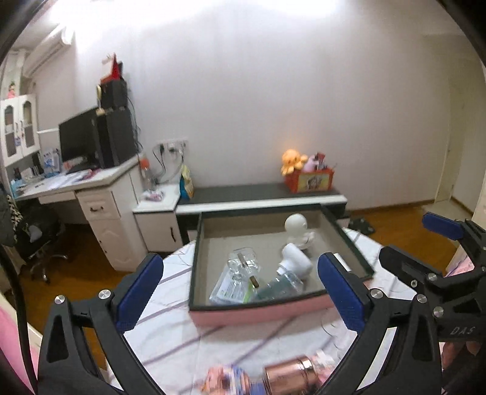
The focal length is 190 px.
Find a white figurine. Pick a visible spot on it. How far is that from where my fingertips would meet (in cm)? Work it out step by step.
Where the fingertips would meet: pixel (238, 249), depth: about 13.1 cm
White figurine: pixel (296, 224), depth: about 34.2 cm
Forward = object depth - fingertip depth = 34.2 - 13.1 = 21.1 cm
Right of the fingertips: about 11.0 cm
Down from the fingertips: about 1.1 cm
Straight-line distance = sqrt(forward^2 + right^2 + down^2) = sqrt(21.1^2 + 11.0^2 + 1.1^2) = 23.8 cm
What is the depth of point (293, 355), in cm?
17.1
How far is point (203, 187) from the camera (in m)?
1.419
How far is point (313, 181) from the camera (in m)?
1.246
